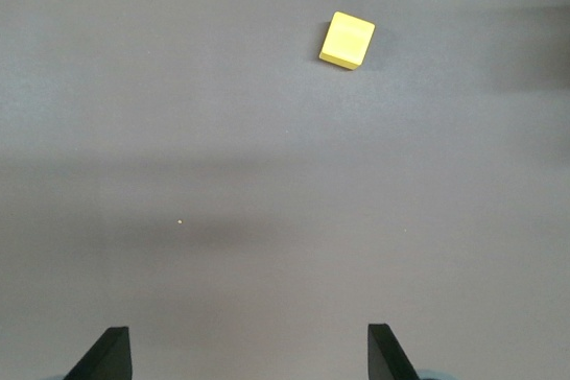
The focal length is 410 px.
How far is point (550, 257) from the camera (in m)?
0.56
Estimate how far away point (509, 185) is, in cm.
54.5
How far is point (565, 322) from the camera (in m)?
0.57
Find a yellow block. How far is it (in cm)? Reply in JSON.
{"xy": [347, 41], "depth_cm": 47.7}
